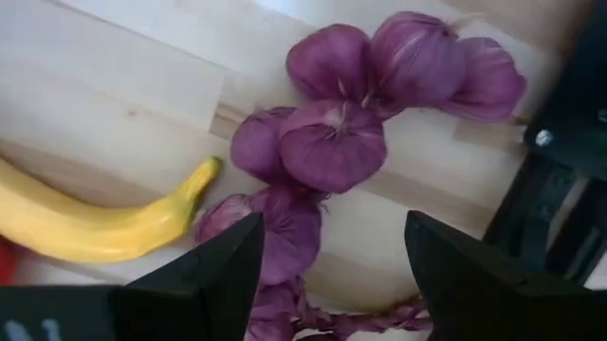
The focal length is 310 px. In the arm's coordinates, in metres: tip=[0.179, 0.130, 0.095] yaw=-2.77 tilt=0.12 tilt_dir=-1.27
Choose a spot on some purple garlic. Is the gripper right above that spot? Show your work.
Purple garlic: pixel (332, 142)
Spot straight below the gripper: (327, 193)
Gap right in the image ≈ 0.002 m
Gap up in the image ≈ 0.024 m
Image right, in the arm's axes = (cos(yaw), sin(yaw)) = (cos(-2.77), sin(-2.77)) = (-0.932, -0.363)
Image up, in the arm's axes = (-sin(yaw), cos(yaw)) = (0.363, -0.932)
Move = gap right × image right + gap up × image up = 0.002 × (-0.932, -0.363) + 0.024 × (0.363, -0.932) = (0.007, -0.023) m
New position = tip + move = (0.179, 0.130) + (0.007, -0.023) = (0.186, 0.107) m
Length of the move = √(0.007² + (-0.023)²) = 0.024 m
Lined up (within 0.02 m)? 0.024 ≥ 0.02, so no
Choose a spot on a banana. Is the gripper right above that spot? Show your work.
Banana: pixel (86, 223)
Spot straight below the gripper: (327, 193)
Gap right in the image ≈ -0.148 m
Gap up in the image ≈ -0.033 m
Image right, in the arm's axes = (cos(yaw), sin(yaw)) = (cos(-2.77), sin(-2.77)) = (-0.932, -0.363)
Image up, in the arm's axes = (-sin(yaw), cos(yaw)) = (0.363, -0.932)
Move = gap right × image right + gap up × image up = -0.148 × (-0.932, -0.363) + (-0.033) × (0.363, -0.932) = (0.126, 0.084) m
New position = tip + move = (0.179, 0.130) + (0.126, 0.084) = (0.305, 0.214) m
Length of the move = √(0.126² + 0.084²) = 0.151 m
Lined up (within 0.02 m)? 0.151 ≥ 0.02, so no
